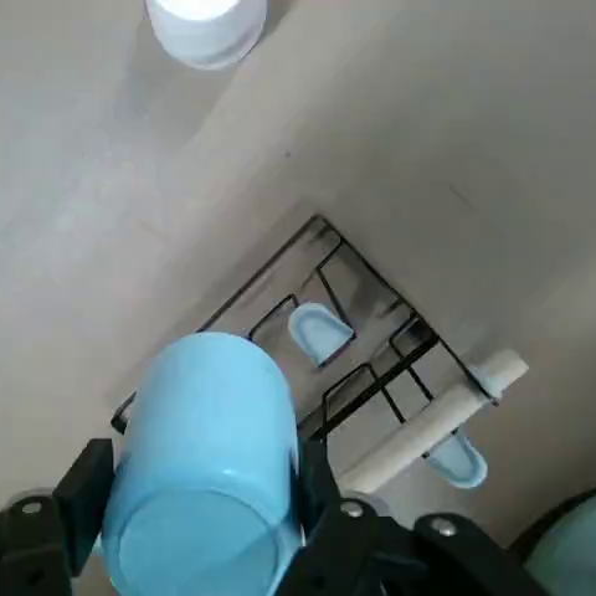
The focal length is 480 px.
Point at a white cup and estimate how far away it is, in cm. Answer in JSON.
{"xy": [207, 34], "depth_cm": 26.6}
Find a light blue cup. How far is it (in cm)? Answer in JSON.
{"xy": [199, 520], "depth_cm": 12.3}
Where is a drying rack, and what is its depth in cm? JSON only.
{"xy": [417, 328], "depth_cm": 36.7}
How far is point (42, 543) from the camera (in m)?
0.09
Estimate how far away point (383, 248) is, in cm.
35.1
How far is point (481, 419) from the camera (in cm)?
39.1
